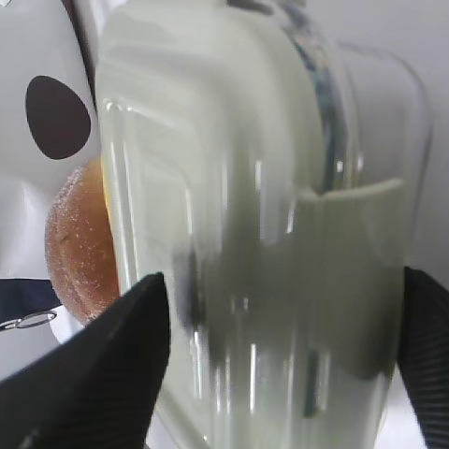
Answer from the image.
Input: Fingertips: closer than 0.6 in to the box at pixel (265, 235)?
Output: nope
